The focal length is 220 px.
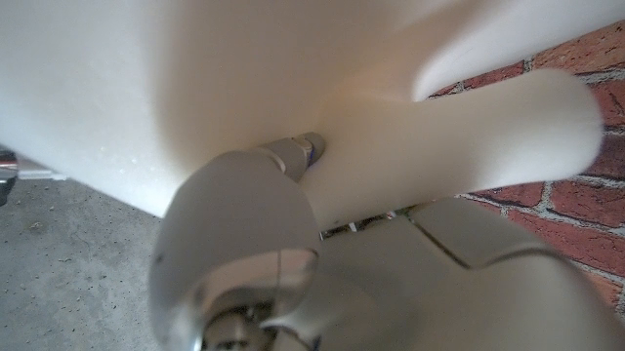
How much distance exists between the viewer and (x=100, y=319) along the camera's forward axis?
55.0 centimetres

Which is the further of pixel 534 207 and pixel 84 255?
pixel 84 255

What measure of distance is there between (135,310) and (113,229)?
0.689 feet

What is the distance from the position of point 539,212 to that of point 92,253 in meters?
0.939

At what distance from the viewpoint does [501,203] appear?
44.2cm

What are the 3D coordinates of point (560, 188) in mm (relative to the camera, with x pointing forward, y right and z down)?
(363, 422, 12)

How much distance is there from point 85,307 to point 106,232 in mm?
200

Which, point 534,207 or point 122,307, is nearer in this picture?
point 534,207

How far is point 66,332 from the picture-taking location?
548mm

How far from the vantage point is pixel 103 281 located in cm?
53.1

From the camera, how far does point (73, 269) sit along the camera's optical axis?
1.694ft

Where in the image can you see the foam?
(195, 79)

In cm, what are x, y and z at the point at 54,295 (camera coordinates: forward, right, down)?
(52.6, -61.1, 25.6)

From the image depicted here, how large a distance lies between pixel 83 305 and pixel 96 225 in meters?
0.206

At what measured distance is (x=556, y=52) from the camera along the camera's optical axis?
336 millimetres

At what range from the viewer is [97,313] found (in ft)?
1.801

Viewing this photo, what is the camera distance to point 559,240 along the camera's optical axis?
379mm
